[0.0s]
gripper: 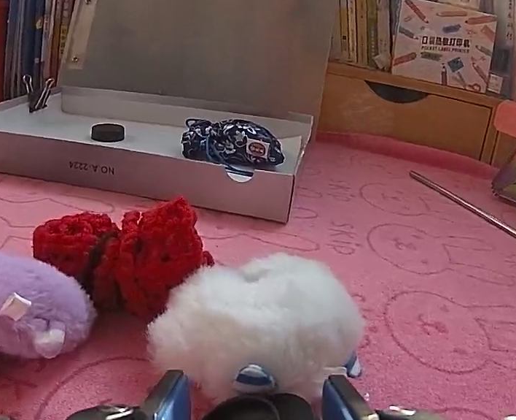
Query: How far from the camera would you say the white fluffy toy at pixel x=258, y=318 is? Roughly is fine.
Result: 19 centimetres
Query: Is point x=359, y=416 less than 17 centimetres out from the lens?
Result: yes
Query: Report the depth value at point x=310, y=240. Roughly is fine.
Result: 36 centimetres
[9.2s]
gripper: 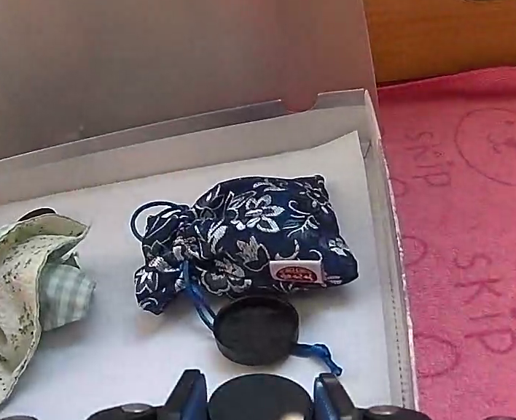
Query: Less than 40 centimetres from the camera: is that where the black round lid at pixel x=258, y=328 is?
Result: yes
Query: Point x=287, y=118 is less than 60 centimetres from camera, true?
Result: yes
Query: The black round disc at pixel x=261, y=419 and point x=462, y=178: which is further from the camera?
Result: point x=462, y=178
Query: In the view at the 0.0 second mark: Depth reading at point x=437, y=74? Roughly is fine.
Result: 60 centimetres
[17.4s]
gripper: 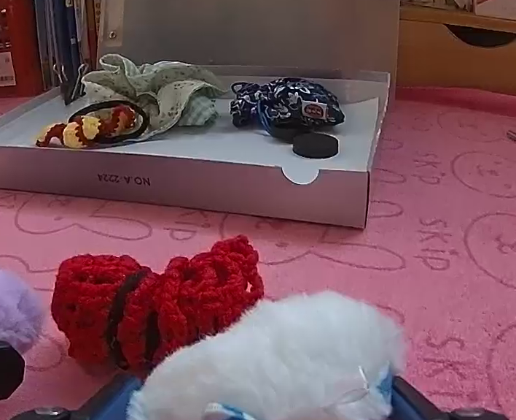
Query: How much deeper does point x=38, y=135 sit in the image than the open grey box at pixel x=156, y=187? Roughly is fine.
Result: 10 centimetres
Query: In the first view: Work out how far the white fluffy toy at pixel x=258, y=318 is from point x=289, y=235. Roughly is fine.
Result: 17 centimetres
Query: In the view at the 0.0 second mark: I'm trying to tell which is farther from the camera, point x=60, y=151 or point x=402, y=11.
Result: point x=402, y=11
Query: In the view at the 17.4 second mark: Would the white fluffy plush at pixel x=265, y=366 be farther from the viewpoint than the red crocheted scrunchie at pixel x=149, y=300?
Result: no
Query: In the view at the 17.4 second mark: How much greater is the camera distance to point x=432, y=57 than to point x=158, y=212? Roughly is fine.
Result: 18 centimetres
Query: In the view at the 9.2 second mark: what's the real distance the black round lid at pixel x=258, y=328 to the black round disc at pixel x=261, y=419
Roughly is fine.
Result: 8 centimetres
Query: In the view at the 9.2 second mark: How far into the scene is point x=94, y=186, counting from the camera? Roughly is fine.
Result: 33 centimetres
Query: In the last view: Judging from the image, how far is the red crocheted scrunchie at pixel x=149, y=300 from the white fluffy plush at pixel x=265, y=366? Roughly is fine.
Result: 8 centimetres
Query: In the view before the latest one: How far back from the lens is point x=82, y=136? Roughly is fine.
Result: 34 centimetres
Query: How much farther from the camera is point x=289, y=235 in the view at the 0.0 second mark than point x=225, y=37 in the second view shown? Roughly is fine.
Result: 6 centimetres
